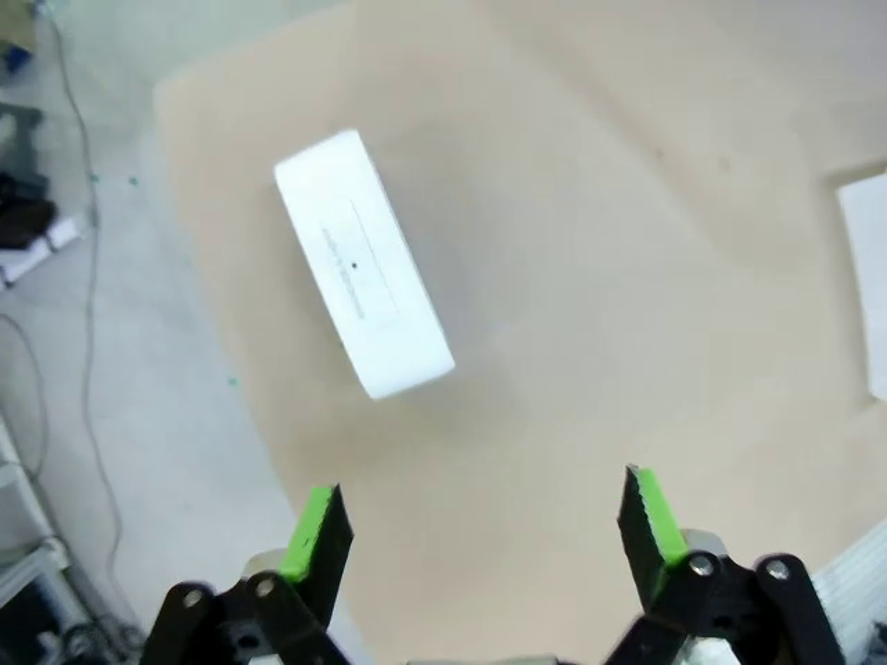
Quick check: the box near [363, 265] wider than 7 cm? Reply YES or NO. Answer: NO
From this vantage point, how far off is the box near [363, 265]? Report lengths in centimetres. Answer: Approx. 24.2 cm
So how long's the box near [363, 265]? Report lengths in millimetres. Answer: Approx. 134 mm
